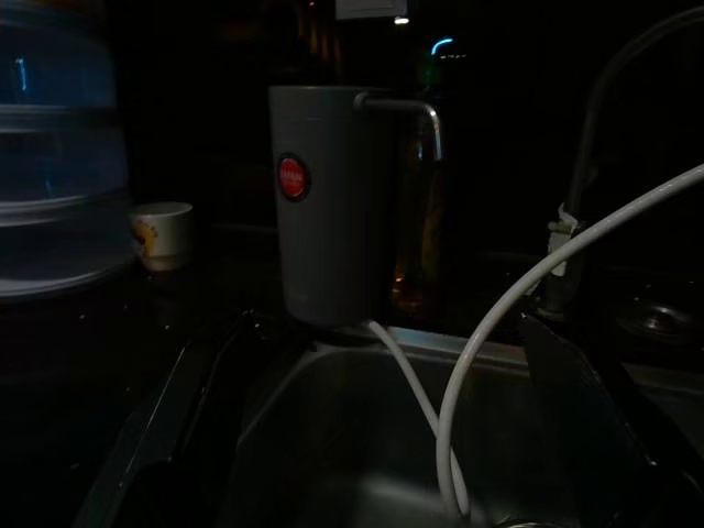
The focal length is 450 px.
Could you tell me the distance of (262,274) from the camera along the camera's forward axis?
23.63 inches

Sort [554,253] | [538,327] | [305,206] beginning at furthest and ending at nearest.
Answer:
[305,206] > [554,253] > [538,327]

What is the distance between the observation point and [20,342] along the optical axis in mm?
435

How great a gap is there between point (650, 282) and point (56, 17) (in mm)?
716

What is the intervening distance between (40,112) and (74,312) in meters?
0.22

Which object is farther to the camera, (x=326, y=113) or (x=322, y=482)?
(x=322, y=482)

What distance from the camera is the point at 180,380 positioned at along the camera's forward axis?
72mm

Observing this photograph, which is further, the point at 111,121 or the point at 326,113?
the point at 111,121

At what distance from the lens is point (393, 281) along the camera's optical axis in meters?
0.51

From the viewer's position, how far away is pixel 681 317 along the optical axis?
45.8cm

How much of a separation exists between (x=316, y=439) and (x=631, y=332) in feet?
1.12

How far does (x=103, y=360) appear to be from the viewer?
412 millimetres

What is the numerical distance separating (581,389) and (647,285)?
1.662 feet

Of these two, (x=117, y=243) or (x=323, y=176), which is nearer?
(x=323, y=176)

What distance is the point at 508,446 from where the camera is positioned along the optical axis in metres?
0.45

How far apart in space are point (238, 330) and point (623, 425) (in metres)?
0.07

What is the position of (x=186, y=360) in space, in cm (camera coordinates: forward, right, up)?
(7.6, -2.9, -1.7)

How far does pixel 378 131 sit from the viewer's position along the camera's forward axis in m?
0.41

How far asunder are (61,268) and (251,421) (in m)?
0.34

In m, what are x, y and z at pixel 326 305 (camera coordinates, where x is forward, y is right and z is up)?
(0.471, -0.029, -0.050)

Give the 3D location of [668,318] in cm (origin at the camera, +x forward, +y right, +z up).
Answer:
(45.8, 32.4, -6.2)

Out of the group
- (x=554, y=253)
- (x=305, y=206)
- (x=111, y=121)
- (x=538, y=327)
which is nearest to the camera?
(x=538, y=327)

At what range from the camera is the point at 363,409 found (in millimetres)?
483
